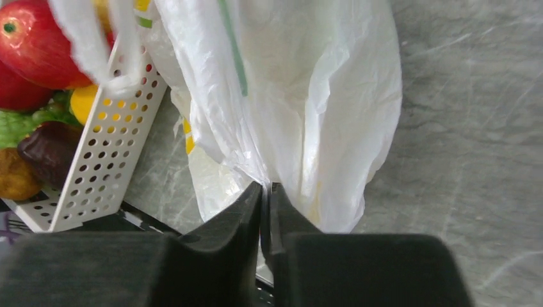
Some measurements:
Prompt: Dragging the red apple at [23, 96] to the left in the image: toward the centre or away from the centre?
Response: away from the centre

Prompt: If I poke the dark purple fruit at [48, 148] on its left side, will it slide toward the centre of the photo?
Response: yes

Prompt: To bring the red apple and the gripper together by moving only the gripper, which way should it go in the camera view: left or right?
Response: left

